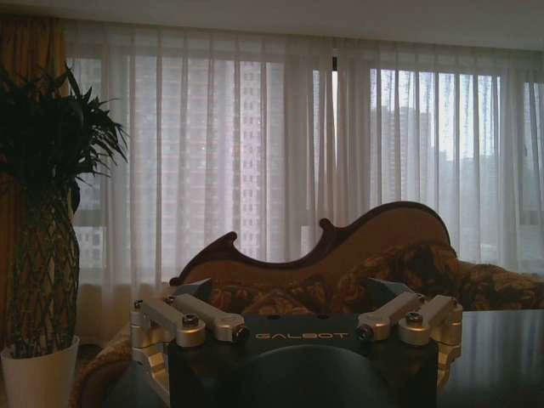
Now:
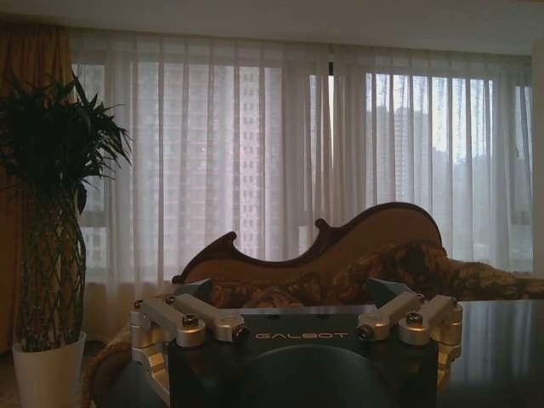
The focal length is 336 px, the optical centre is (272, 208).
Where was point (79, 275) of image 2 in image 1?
[72, 277]
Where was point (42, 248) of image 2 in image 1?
[32, 249]
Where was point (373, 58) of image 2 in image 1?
[378, 53]
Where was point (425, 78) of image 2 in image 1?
[431, 74]
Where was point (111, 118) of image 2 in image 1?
[106, 113]
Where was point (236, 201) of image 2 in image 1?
[237, 200]
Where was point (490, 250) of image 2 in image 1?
[497, 251]
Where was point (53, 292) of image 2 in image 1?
[45, 295]
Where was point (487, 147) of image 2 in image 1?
[495, 145]
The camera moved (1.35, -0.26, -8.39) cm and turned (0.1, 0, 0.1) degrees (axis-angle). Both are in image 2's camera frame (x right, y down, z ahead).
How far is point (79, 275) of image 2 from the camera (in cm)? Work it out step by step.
Match in image 1: (72, 277)
Lens distortion: small
With the camera's turn undone = (72, 277) rotated by (-0.1, 0, -0.1) degrees = (72, 278)
Shift in x = 72 − 79 = -7 px, too small to triangulate
Depth ≈ 180.8 cm
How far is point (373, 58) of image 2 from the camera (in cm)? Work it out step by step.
Match in image 1: (378, 53)
Lens distortion: small
With the camera's turn undone = (378, 53) rotated by (-0.1, 0, -0.1) degrees = (378, 54)
Shift in x = 378 − 373 = 5 px, too small to triangulate
Depth ≈ 281.5 cm
